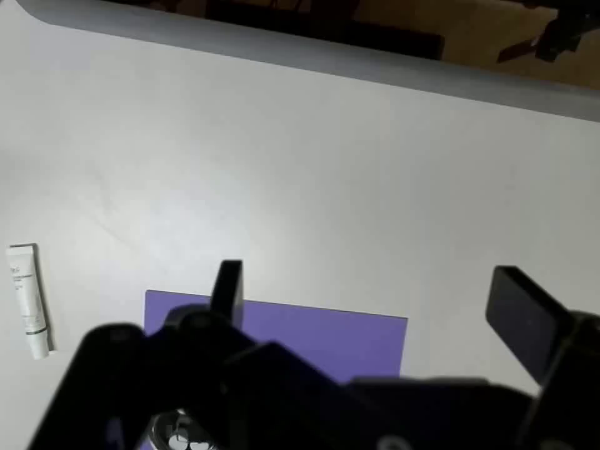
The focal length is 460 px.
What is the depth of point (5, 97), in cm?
51.8
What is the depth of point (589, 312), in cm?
55.5
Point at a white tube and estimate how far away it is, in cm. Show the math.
Pixel: (20, 254)
Edges: (19, 245), (41, 358)
Span in the image = √((41 − 19)² + (358 − 245)²) = 115 px
Actual span ≈ 14.3 cm
Distance from the camera = focal length × actual span ÷ span in the image = 460 × 14.3 ÷ 115 = 57.2 cm
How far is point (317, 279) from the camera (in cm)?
55.5
